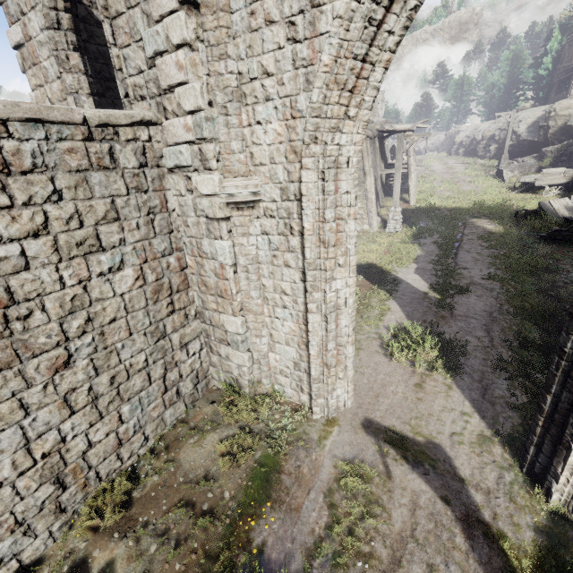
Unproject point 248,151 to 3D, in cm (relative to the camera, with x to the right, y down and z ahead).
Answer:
(-66, -232, 493)

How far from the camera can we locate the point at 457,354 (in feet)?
23.7

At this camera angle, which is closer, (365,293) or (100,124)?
(100,124)

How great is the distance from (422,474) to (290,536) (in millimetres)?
2402

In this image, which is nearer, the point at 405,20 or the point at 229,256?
the point at 405,20

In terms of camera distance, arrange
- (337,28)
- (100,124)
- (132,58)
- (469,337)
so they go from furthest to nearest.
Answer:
(469,337), (132,58), (100,124), (337,28)

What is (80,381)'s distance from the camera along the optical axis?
15.8ft

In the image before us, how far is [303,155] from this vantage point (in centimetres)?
420

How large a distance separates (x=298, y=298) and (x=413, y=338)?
3562 mm

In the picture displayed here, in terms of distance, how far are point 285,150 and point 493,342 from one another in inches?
276

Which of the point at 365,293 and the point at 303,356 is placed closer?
the point at 303,356

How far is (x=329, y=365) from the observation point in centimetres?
555

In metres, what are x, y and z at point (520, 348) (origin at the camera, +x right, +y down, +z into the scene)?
(5.80, 1.54, 7.09)

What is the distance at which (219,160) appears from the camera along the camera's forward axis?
4980mm

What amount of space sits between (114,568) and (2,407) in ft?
9.85

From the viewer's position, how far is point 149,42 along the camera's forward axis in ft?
15.2

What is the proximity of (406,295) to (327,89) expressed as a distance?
24.4 ft

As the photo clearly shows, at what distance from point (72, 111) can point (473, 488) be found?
27.7 ft

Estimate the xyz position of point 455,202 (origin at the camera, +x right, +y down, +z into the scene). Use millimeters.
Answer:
(10980, -5447, 18641)

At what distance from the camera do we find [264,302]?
19.8ft

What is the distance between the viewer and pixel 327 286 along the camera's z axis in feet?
16.1

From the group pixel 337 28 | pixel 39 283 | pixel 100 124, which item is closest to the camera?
pixel 337 28

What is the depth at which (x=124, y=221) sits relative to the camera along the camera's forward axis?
16.5 feet
